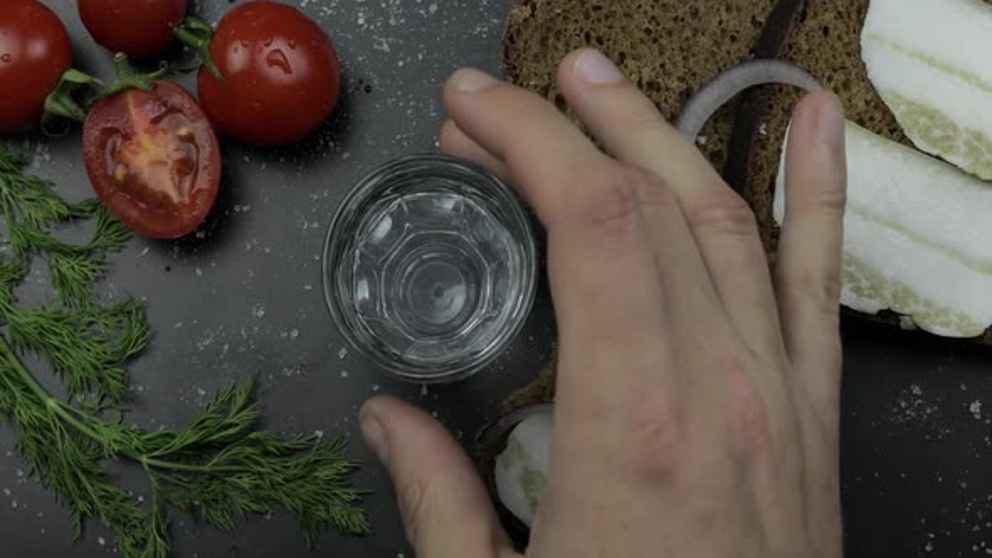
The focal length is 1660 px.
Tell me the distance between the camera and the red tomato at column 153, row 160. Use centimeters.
42.5 cm.
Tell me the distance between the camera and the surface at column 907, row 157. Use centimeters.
43.8 cm.
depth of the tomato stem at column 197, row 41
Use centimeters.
42.4 cm.
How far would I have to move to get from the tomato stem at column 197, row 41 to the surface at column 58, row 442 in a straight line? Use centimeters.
11.2 cm.
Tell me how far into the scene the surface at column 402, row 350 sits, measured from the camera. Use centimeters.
43.8 cm.
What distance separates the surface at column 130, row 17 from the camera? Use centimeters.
42.6 cm.
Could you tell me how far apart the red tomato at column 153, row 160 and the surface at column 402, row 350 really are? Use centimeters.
8.1 cm.
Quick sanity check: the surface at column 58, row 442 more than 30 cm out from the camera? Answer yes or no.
Yes.
